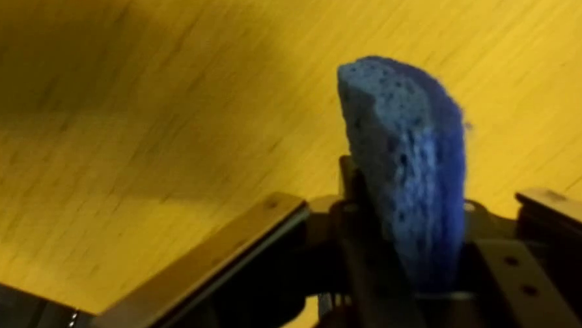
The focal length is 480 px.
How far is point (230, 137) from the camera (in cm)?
24.6
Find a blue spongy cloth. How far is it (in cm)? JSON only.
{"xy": [416, 186], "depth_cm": 10.2}
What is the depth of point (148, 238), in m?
0.282
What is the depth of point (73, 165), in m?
0.253
